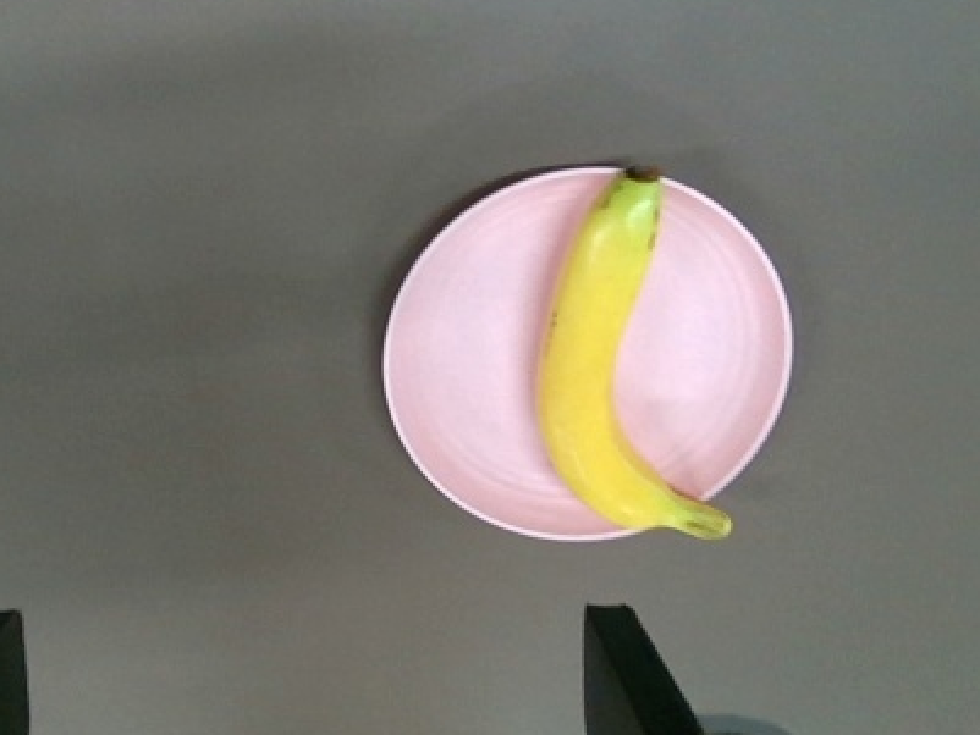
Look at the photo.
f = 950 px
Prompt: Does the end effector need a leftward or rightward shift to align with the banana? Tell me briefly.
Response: Right, no doubt.

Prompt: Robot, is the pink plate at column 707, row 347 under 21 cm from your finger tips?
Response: no

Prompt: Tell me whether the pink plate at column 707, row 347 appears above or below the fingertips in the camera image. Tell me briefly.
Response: The pink plate at column 707, row 347 appears above the fingertips in the camera image.

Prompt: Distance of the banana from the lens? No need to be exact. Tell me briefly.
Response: Somewhere near 46 cm.

